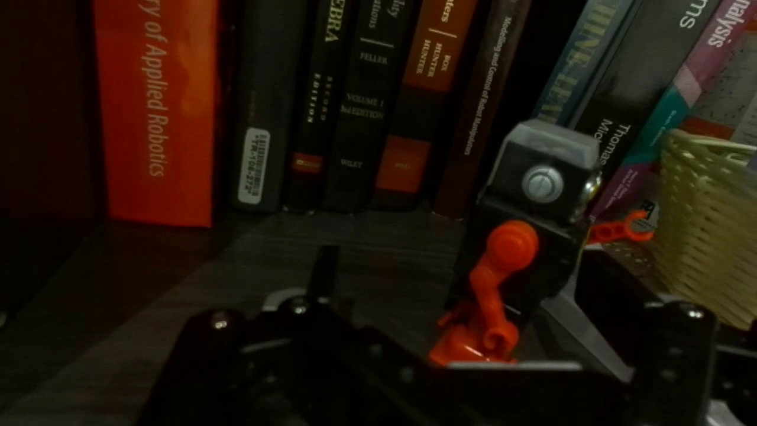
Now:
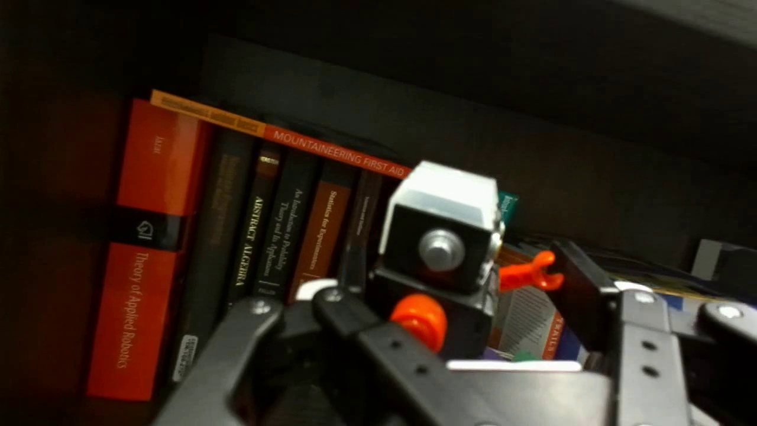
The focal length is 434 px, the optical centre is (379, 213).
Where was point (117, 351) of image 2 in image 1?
[144, 148]
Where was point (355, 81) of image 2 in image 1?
out of view
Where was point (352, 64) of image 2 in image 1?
out of view
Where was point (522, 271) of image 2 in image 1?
moved
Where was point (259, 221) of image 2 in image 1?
out of view
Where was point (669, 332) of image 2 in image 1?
on the gripper
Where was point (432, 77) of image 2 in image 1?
out of view
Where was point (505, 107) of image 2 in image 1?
out of view
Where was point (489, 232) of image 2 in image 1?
moved
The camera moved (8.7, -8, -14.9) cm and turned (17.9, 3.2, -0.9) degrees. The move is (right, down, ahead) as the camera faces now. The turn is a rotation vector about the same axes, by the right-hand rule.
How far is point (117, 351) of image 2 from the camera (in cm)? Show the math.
Match in image 1: (144, 148)
Lens distortion: small
Without the rotation = (144, 148) rotated by (-17.9, -3.2, 0.9) degrees = (111, 281)
Shift in y = 281 - 351 = -70 px
Pixels from centre = 281 - 213 = 68 px
Depth = (focal length × move down - pixels from centre × move ahead) / shift = (434 × (-8) - 68 × (-14.9)) / (-70) = (-3472 - (-1013.2)) / (-70) = -2458.8 / (-70) = 35.1 cm
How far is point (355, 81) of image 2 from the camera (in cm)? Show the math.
Match in image 1: out of view, so can't triangulate
Depth by eye ≈ 55.4 cm
